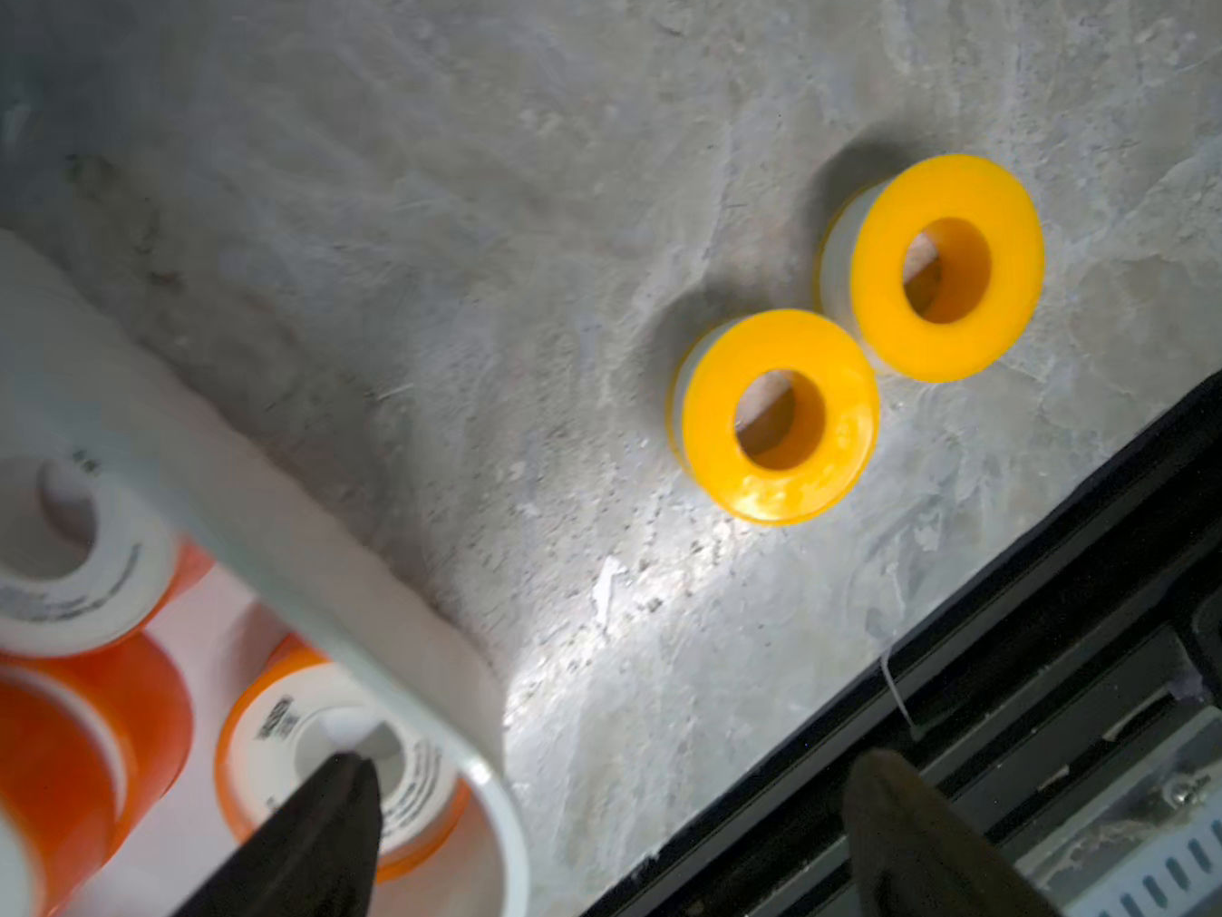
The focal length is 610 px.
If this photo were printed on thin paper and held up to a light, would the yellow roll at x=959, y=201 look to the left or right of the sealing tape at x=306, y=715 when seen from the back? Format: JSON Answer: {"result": "left"}
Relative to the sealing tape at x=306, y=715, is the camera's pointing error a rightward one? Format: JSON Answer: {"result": "yes"}
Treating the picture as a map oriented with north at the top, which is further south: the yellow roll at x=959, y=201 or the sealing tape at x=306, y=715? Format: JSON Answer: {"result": "the sealing tape"}
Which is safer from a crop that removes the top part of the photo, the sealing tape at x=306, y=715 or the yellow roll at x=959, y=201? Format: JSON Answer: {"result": "the sealing tape"}
